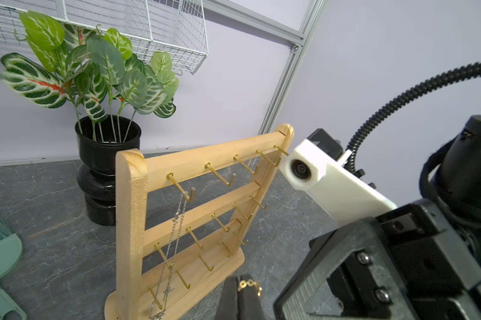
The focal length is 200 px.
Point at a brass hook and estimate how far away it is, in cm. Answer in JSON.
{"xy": [208, 165], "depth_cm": 19.7}
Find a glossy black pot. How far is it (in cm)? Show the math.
Location: (96, 172)
Edge pixels: (107, 117), (111, 225)
Span in pixels = sqrt((111 - 107)^2 + (225 - 117)^2) = 108 px
Real span: about 19.3 cm
Distance = focal length * real span / span in pixels = 200 * 19.3 / 108 = 35.7 cm
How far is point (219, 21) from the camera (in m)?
0.54
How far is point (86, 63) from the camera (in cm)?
26.5
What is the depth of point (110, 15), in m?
0.41
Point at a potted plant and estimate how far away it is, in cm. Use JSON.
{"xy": [72, 72], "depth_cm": 25.0}
